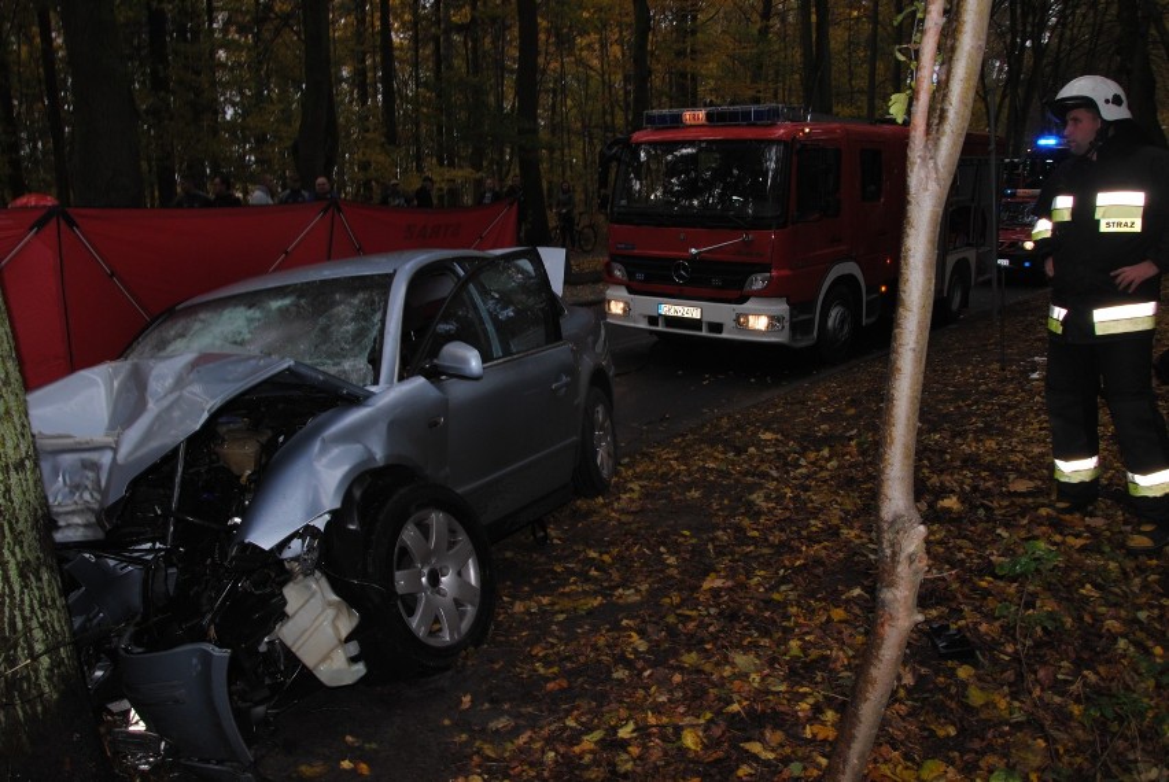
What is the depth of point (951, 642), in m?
3.943
